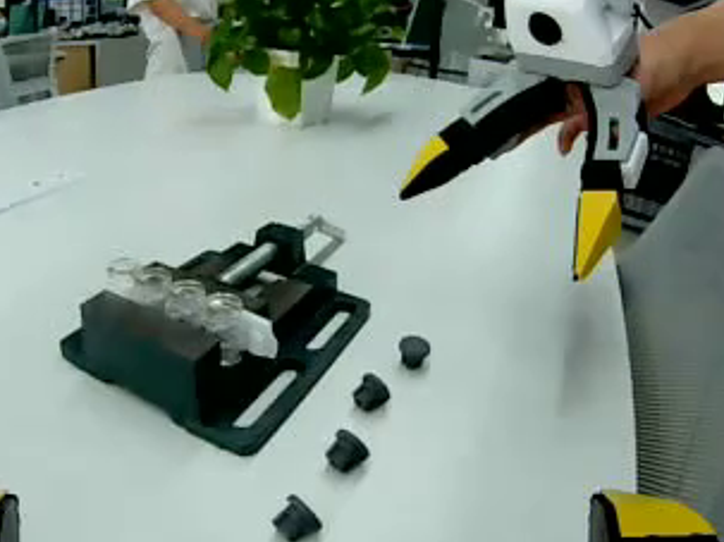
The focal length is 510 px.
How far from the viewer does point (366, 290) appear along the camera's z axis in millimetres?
366

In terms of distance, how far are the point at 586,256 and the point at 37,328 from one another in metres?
0.330

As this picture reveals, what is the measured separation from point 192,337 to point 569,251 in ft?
1.319

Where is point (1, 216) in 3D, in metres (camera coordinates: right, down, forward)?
(-0.359, -0.059, 0.413)

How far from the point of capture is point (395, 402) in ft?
0.864

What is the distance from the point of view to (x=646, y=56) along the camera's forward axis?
0.278m

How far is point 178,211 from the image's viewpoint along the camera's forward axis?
18.11 inches

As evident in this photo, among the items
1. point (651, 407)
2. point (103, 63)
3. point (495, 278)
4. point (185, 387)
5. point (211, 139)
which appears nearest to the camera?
point (185, 387)

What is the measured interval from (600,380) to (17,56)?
130.07 inches

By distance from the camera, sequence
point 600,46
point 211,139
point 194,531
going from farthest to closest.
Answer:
point 211,139, point 600,46, point 194,531

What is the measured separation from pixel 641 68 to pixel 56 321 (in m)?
0.418

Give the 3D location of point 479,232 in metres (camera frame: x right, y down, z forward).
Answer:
(0.118, -0.038, 0.498)

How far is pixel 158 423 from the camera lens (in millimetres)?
223

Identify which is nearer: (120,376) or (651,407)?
(120,376)

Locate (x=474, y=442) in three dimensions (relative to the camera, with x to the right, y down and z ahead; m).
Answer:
(0.058, 0.085, 0.241)

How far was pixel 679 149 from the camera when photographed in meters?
2.448

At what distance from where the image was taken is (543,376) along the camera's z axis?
298 millimetres

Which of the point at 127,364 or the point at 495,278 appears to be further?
the point at 495,278

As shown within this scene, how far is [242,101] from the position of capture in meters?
1.015

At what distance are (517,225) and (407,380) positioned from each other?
12.20 inches

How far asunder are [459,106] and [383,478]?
1190 mm

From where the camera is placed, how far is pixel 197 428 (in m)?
0.219

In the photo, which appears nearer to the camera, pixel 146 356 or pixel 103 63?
pixel 146 356
